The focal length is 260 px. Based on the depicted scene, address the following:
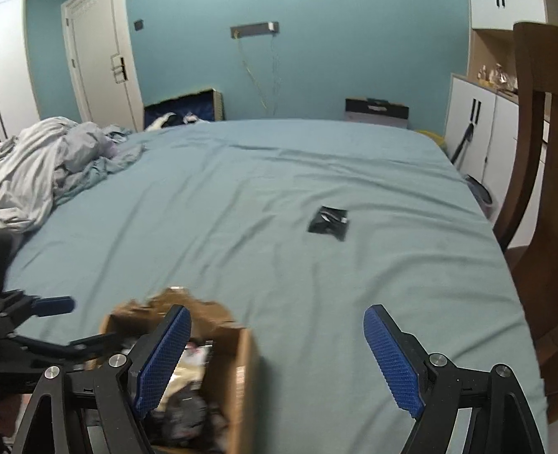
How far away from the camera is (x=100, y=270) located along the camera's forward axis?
390 millimetres

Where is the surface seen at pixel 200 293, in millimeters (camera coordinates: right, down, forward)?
(-112, 95, 351)

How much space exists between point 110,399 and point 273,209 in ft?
1.479

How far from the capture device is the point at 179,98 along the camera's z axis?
1704 mm

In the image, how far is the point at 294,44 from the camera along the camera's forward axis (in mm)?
1412

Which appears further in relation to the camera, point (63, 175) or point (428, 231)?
point (63, 175)

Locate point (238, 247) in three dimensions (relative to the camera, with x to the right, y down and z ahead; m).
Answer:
(-0.065, 0.032, 0.418)

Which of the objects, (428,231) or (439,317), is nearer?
(439,317)

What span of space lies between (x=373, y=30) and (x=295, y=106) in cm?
79.8

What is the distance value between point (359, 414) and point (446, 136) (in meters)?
1.893

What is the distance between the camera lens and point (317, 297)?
0.334 m

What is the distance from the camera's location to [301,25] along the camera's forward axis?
1.319 metres

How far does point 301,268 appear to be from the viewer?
376 millimetres

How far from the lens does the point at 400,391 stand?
2.69 inches

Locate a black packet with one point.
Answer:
[328,222]

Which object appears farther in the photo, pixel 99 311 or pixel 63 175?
pixel 63 175

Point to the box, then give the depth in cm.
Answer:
[246,373], 19.8 cm

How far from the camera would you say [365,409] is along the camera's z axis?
213 mm

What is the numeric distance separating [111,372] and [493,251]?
1.807 ft
